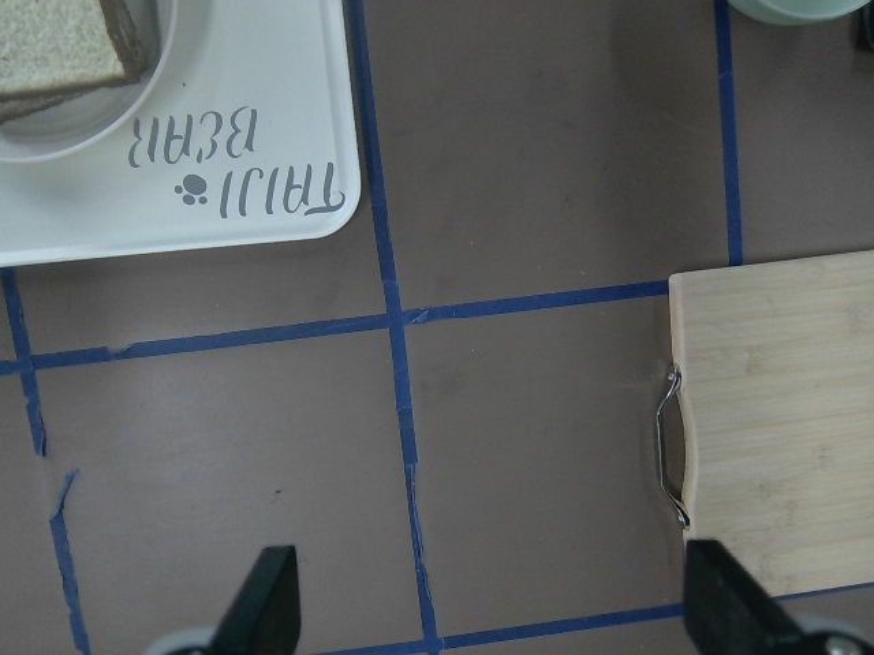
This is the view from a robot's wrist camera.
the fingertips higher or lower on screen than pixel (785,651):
higher
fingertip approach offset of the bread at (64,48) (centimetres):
22
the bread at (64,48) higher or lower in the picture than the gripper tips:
higher
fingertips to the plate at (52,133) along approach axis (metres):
0.25
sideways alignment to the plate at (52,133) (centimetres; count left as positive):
25
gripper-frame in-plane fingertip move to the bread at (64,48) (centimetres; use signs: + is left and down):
[22, -19]
